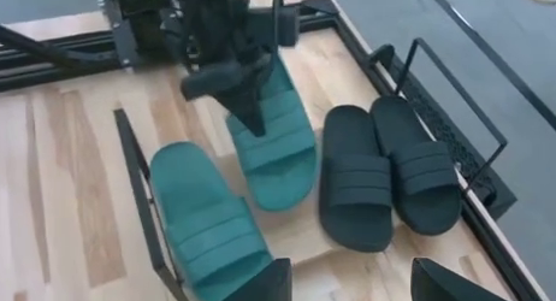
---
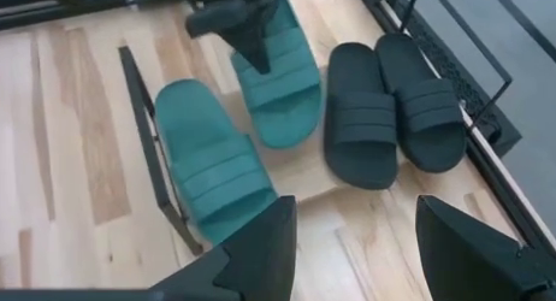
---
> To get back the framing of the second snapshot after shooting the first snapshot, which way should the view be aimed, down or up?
Down
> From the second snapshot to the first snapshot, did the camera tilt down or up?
Up
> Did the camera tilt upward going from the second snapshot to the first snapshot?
Yes
